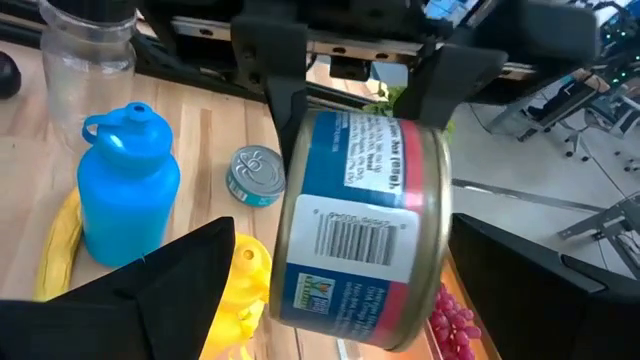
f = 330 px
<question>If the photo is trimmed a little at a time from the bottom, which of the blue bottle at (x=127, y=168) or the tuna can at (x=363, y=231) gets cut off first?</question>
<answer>the tuna can</answer>
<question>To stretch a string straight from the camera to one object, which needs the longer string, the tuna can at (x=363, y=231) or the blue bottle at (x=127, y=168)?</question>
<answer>the blue bottle</answer>
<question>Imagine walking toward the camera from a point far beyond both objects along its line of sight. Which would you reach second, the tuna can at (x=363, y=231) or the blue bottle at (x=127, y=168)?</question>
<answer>the tuna can</answer>
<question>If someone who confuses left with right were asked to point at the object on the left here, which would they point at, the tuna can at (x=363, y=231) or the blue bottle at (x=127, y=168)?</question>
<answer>the tuna can</answer>
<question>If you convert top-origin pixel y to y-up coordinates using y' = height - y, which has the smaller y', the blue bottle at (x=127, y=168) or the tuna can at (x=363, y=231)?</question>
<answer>the tuna can</answer>
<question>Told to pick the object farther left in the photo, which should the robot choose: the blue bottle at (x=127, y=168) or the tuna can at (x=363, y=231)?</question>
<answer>the blue bottle</answer>
